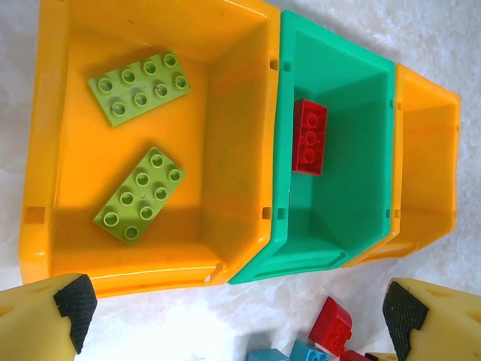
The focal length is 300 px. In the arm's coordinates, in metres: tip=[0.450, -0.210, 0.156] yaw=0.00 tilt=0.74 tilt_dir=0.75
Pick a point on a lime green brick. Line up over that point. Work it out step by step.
Lime green brick: at (129, 212)
Spot straight below the gripper: (135, 238)
Offset right in the picture ≈ -0.004 m
Offset up in the picture ≈ 0.017 m
Picture right, in the arm's axes = (cos(yaw), sin(yaw)) = (cos(0.00), sin(0.00)) = (1.000, 0.000)
Picture up, in the arm's axes = (-sin(yaw), cos(yaw)) = (0.000, 1.000)
Move = offset right * picture right + offset up * picture up = -0.004 * (1.000, 0.000) + 0.017 * (0.000, 1.000) = (-0.004, 0.017) m
Goal = tip + move = (0.450, -0.210) + (-0.004, 0.017) = (0.446, -0.193) m
Distance to move = sqrt((-0.004)^2 + 0.017^2) = 0.017 m
Lined up to begin with (within 0.02 m)? 0.017 < 0.02, so yes
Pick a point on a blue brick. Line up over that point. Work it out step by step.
Blue brick: at (304, 350)
Spot straight below the gripper: (135, 238)
Offset right in the picture ≈ 0.162 m
Offset up in the picture ≈ -0.122 m
Picture right, in the arm's axes = (cos(yaw), sin(yaw)) = (cos(0.00), sin(0.00)) = (1.000, 0.000)
Picture up, in the arm's axes = (-sin(yaw), cos(yaw)) = (0.000, 1.000)
Move = offset right * picture right + offset up * picture up = 0.162 * (1.000, 0.000) + (-0.122) * (0.000, 1.000) = (0.162, -0.122) m
Goal = tip + move = (0.450, -0.210) + (0.162, -0.122) = (0.612, -0.332) m
Distance to move = sqrt(0.162^2 + (-0.122)^2) = 0.203 m
Lined up to begin with (within 0.02 m)? 0.203 >= 0.02, so no
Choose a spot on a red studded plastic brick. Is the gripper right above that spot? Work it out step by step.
Red studded plastic brick: at (310, 114)
Spot straight below the gripper: (135, 238)
Offset right in the picture ≈ 0.147 m
Offset up in the picture ≈ 0.100 m
Picture right, in the arm's axes = (cos(yaw), sin(yaw)) = (cos(0.00), sin(0.00)) = (1.000, 0.000)
Picture up, in the arm's axes = (-sin(yaw), cos(yaw)) = (0.000, 1.000)
Move = offset right * picture right + offset up * picture up = 0.147 * (1.000, 0.000) + 0.100 * (0.000, 1.000) = (0.147, 0.100) m
Goal = tip + move = (0.450, -0.210) + (0.147, 0.100) = (0.597, -0.110) m
Distance to move = sqrt(0.147^2 + 0.100^2) = 0.178 m
Lined up (within 0.02 m)? 0.178 >= 0.02, so no
